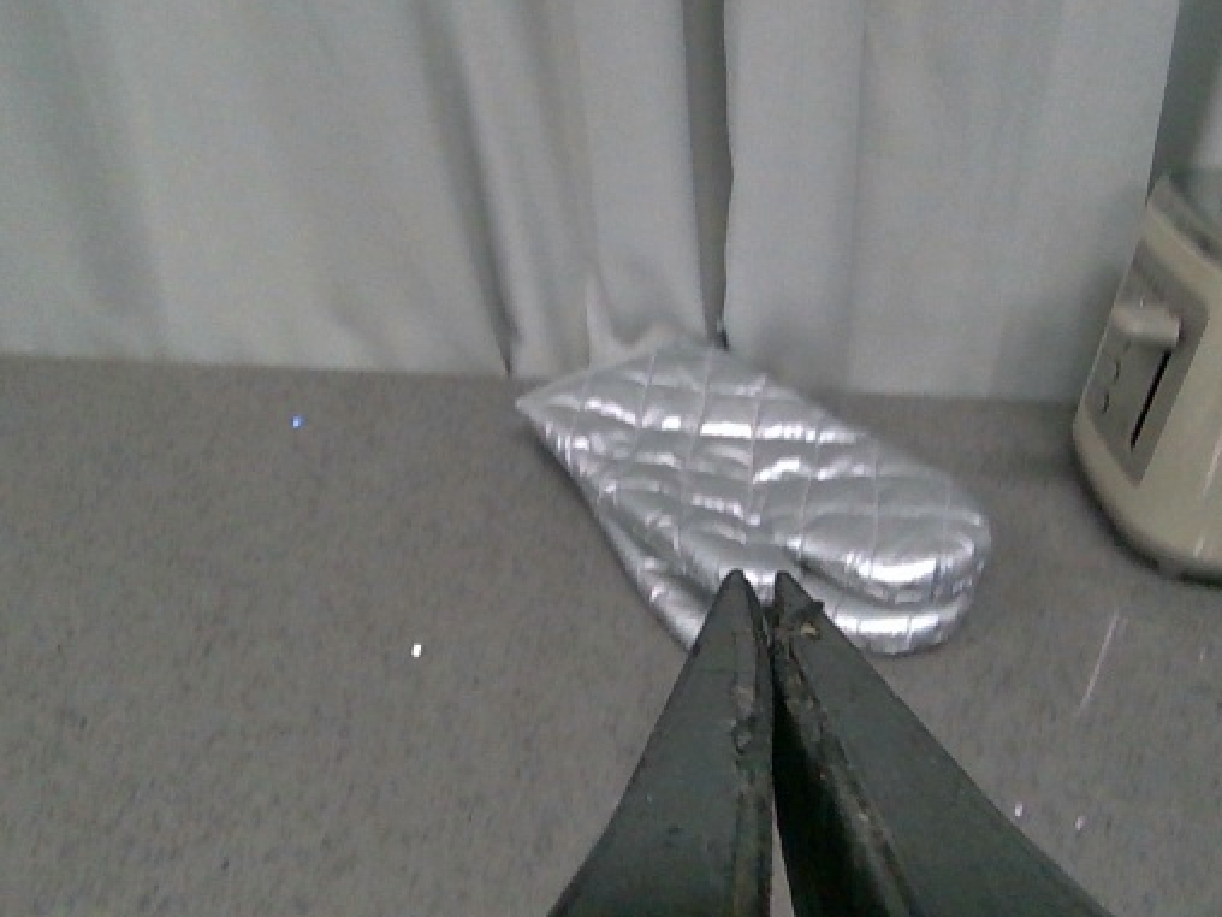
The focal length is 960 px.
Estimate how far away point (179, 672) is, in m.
0.45
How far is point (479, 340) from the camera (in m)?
0.67
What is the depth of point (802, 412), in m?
0.58
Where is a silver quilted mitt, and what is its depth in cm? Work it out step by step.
Location: (710, 472)
Edge pixels: (523, 398), (948, 634)
Size in the image = sqrt((948 - 523)^2 + (634 - 398)^2) = 486 px
Actual size ≈ 27.5 cm
Depth = focal length * actual size / size in the image = 960 * 27.5 / 486 = 54.3 cm
